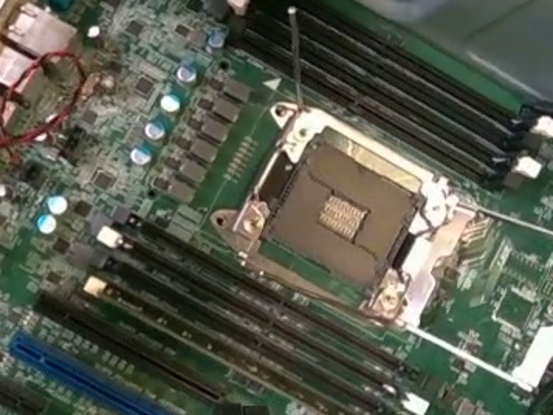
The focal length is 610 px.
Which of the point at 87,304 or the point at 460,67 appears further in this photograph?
the point at 460,67

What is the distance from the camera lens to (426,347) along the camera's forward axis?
0.288m

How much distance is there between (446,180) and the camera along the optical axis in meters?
0.289

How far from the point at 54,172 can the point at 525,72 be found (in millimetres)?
211

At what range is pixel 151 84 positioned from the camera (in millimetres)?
265

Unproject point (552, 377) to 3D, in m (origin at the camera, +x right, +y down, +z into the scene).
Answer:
(0.118, 0.073, 0.283)

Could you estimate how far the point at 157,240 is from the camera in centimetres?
26.2

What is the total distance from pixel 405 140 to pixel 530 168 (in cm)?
5.3

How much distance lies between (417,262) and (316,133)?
0.236ft

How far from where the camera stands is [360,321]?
0.279m

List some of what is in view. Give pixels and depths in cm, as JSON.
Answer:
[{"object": "socket", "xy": [341, 216], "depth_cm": 28.0}]

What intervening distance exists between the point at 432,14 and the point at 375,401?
0.171 m

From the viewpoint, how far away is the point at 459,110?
0.291 metres

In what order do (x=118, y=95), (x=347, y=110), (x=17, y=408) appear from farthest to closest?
1. (x=347, y=110)
2. (x=118, y=95)
3. (x=17, y=408)

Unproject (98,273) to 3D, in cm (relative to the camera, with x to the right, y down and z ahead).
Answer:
(-7.7, 2.8, 25.6)

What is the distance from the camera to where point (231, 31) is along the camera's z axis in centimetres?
25.9

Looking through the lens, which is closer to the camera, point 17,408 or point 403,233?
point 17,408

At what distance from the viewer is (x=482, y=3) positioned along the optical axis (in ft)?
0.820
